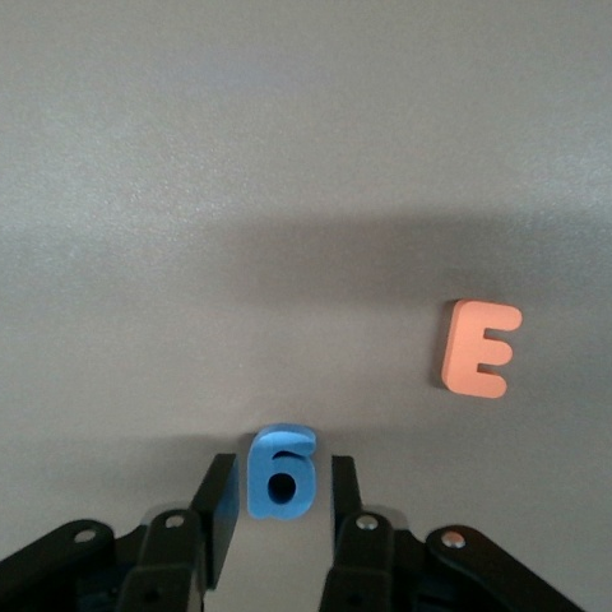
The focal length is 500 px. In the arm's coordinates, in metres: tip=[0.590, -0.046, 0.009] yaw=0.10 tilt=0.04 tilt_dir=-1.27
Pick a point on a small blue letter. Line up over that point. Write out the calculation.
Small blue letter: pixel (279, 464)
Spot straight below the gripper: (284, 482)
Error right in the picture: about -0.001 m
Error up in the picture: about 0.009 m
Picture right, in the arm's axes = (cos(yaw), sin(yaw)) = (cos(0.10), sin(0.10)) = (0.995, 0.100)
Picture up, in the arm's axes = (-sin(yaw), cos(yaw)) = (-0.100, 0.995)
Move = error right * picture right + error up * picture up = -0.001 * (0.995, 0.100) + 0.009 * (-0.100, 0.995) = (-0.002, 0.009) m
New position = tip + move = (0.590, -0.046) + (-0.002, 0.009) = (0.588, -0.037) m
Distance to move = sqrt((-0.002)^2 + 0.009^2) = 0.009 m
Lined up before the move (within 0.02 m)? 0.009 < 0.02, so yes
